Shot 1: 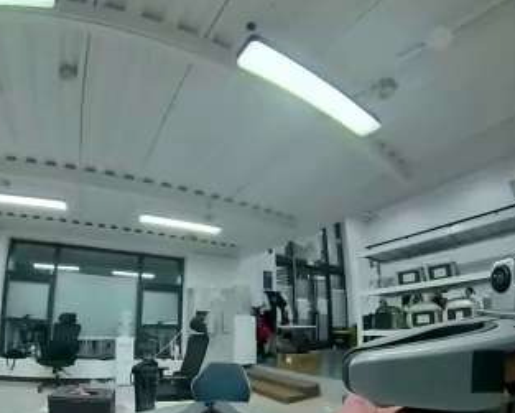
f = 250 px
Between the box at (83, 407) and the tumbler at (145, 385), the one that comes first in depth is the box.
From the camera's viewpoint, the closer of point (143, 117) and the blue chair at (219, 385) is the blue chair at (219, 385).
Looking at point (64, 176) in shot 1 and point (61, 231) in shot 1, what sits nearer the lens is point (64, 176) in shot 1.
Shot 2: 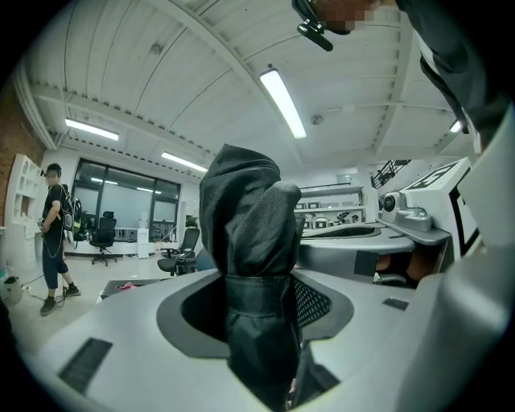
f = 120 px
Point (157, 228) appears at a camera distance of 3.46 m.
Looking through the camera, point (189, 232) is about 2.06 m away.
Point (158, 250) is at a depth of 3.05 m.
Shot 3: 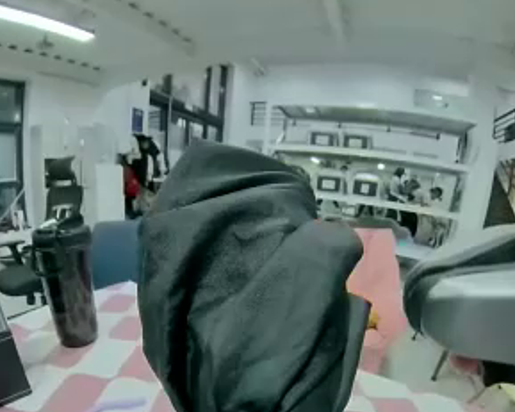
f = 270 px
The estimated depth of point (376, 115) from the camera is 2.56 m.
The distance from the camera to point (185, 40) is 3.55 m.
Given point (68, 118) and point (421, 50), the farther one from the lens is point (68, 118).
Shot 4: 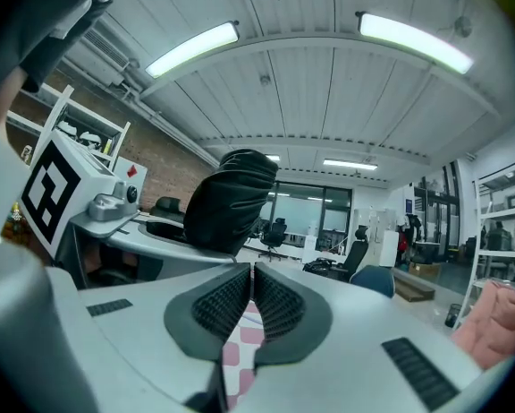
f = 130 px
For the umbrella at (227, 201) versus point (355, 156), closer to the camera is the umbrella at (227, 201).
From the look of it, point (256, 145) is 2.94 m from the camera.
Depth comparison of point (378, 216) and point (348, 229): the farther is point (348, 229).
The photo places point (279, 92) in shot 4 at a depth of 1.63 m.
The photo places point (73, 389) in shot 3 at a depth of 0.26 m.
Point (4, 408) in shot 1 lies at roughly 1.30 m from the camera.
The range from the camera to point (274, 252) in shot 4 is 4.33 m.
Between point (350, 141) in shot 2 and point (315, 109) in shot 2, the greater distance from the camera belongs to point (350, 141) in shot 2.
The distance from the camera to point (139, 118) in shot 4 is 1.84 m.
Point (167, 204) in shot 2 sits 3.85 m from the camera.
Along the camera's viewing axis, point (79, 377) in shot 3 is 0.28 m out.
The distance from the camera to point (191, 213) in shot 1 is 4.12 m.
